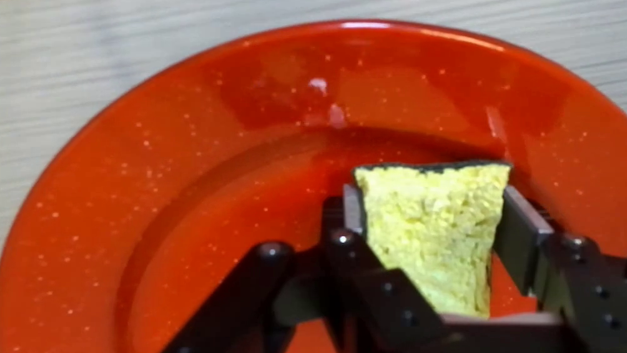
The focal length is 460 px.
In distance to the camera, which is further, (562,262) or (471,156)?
(471,156)

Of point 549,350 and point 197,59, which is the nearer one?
point 549,350

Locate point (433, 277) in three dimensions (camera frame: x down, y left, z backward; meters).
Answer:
(0.034, -0.040, -0.153)

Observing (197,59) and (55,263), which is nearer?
(197,59)

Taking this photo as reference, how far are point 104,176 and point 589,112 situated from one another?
160mm

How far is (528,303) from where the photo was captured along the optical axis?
0.185 meters

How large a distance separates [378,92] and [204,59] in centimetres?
5.4

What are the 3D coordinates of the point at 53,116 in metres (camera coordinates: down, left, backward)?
(-0.020, 0.086, -0.157)

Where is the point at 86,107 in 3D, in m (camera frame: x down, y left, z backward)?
(-0.023, 0.075, -0.156)

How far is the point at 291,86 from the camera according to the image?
0.142 m

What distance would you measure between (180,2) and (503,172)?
11.7 centimetres

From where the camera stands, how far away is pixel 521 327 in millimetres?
96

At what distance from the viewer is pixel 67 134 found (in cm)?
16.0

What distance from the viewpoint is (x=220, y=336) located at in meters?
0.092

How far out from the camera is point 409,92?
14.6cm

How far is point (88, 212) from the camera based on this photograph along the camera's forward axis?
15.7 cm

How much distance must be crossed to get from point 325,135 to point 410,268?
0.053 m

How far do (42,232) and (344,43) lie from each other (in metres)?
0.117

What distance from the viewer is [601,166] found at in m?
0.155

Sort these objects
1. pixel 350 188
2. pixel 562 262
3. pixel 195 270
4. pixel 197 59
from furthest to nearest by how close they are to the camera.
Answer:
pixel 195 270 > pixel 350 188 > pixel 197 59 > pixel 562 262

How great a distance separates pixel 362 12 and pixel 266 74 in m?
0.037

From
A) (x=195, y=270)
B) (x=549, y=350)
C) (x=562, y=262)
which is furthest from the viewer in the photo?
(x=195, y=270)

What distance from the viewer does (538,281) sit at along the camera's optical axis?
0.425ft
